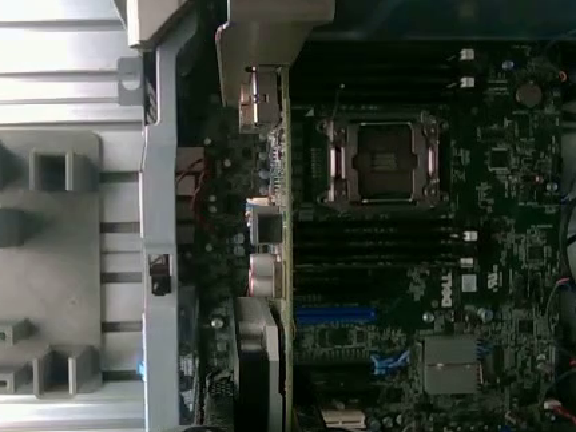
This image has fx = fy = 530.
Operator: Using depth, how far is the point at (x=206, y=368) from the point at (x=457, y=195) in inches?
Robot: Roughly 9.3 inches
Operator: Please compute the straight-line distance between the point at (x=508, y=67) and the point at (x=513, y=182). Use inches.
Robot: Roughly 3.5 inches
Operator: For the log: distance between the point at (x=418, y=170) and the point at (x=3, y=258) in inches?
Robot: Roughly 13.0 inches
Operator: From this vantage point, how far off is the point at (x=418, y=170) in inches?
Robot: Roughly 16.3 inches
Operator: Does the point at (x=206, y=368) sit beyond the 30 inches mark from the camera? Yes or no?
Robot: No
